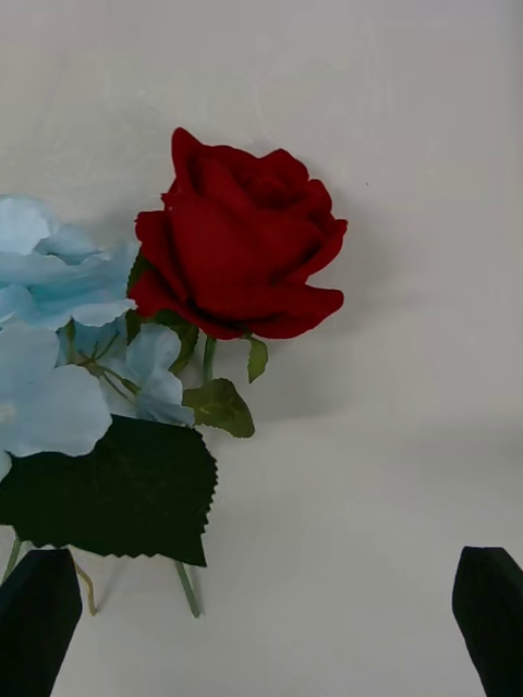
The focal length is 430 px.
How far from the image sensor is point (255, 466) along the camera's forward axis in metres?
0.255

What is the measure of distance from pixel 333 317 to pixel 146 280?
9.6 centimetres

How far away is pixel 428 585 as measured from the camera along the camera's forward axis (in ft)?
0.867

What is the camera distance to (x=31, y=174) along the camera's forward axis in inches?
8.53

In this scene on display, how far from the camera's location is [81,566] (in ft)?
1.035

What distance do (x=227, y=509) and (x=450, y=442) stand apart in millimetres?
139

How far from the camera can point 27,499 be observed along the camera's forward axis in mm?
126

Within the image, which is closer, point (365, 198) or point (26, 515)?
point (26, 515)

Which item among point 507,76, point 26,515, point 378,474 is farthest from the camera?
point 378,474

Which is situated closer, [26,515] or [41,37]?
[26,515]

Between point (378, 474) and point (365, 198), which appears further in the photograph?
point (378, 474)

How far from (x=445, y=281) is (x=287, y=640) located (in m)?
0.271

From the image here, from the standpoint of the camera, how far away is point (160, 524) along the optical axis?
0.130 metres

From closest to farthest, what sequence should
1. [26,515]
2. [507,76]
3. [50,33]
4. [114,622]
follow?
[26,515] → [507,76] → [50,33] → [114,622]

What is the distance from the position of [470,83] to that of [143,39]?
14.0 cm

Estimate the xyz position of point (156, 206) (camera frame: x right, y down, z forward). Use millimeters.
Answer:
(-49, -71, 211)

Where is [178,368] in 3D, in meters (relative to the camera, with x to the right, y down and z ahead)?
(-0.042, 0.010, 0.231)

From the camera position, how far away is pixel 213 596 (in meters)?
0.302

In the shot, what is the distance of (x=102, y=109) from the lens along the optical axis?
19.9 centimetres

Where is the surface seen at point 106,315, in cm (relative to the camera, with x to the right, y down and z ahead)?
(-5.1, -1.2, 14.6)

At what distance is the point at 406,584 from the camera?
267 millimetres

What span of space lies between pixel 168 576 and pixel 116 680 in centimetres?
14.4

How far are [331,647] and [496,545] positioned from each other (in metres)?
0.141
